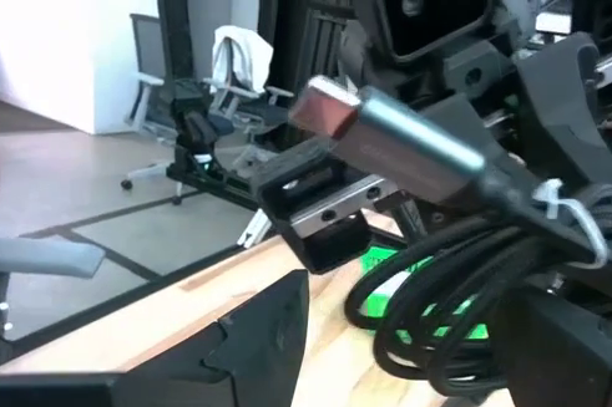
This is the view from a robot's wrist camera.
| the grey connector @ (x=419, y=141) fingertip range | 0.045 meters |
